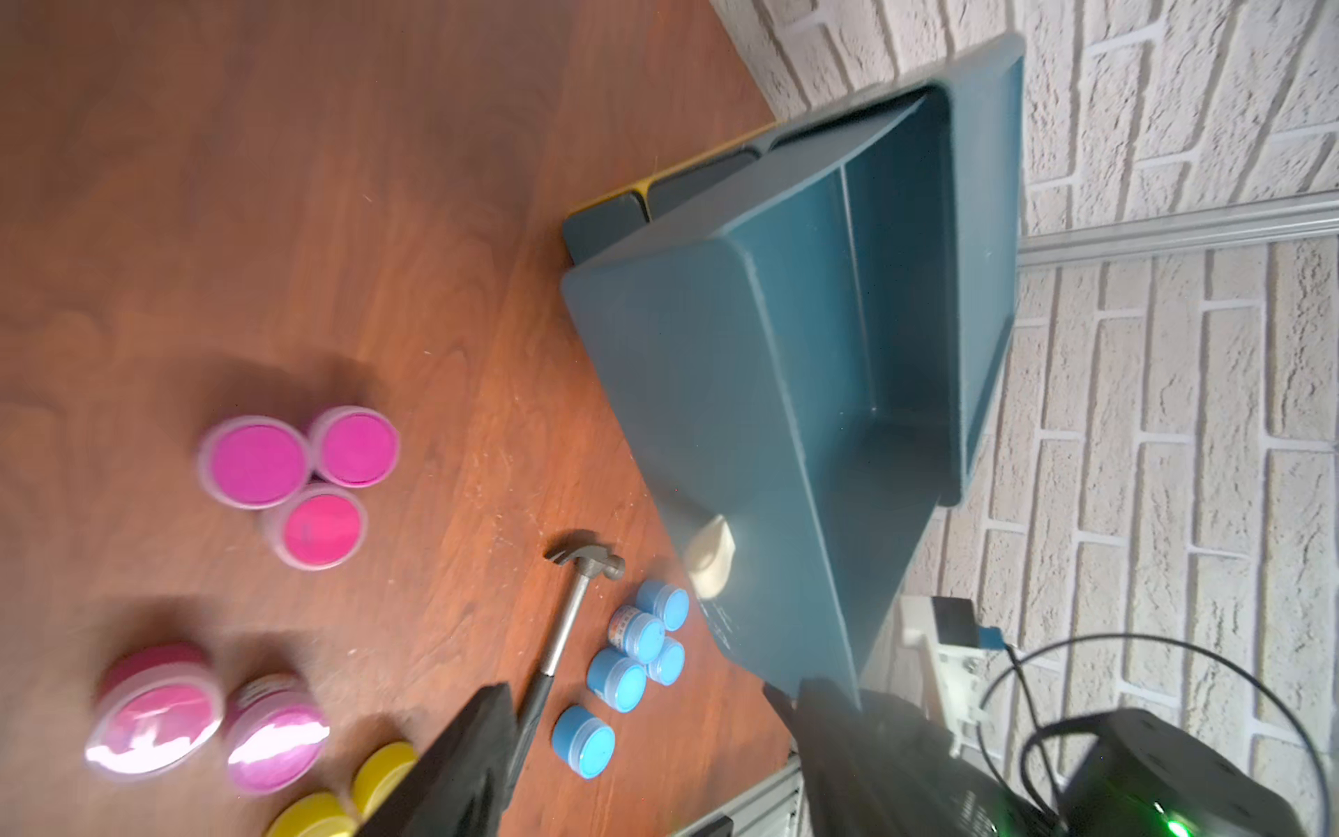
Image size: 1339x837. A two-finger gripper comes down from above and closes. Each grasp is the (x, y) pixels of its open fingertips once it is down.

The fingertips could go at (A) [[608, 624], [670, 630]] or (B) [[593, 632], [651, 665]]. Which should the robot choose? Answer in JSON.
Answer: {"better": "A", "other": "finger_hits_object"}

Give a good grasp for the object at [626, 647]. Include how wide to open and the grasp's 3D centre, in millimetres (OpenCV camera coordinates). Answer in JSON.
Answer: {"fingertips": [[607, 711], [633, 594]], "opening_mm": 85, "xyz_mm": [-31, 165, 373]}

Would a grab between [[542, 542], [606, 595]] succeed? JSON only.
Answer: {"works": true}

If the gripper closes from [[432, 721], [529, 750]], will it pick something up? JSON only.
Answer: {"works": false, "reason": "misses"}

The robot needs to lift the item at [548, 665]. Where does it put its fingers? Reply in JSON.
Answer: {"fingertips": [[534, 598], [591, 619]]}

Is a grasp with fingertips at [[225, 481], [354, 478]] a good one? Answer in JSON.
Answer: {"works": false, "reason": "too_narrow"}

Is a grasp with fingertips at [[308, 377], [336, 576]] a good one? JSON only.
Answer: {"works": true}

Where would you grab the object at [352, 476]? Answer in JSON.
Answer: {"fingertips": [[229, 560], [384, 398]]}

